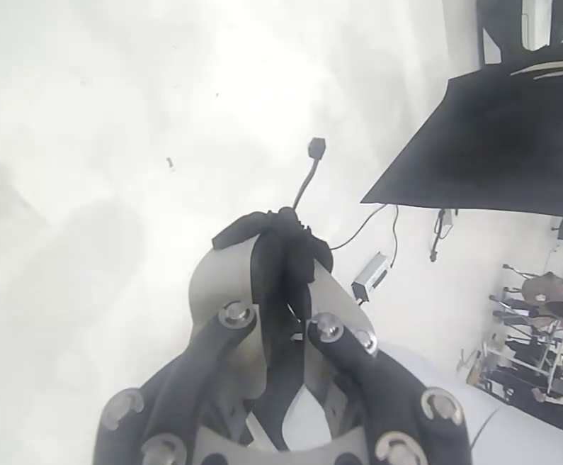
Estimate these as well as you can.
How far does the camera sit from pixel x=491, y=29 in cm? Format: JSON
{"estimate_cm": 193.8}
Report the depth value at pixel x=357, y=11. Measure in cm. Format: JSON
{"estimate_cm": 39.9}
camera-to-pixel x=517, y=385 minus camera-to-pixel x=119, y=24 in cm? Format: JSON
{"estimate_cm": 327.7}
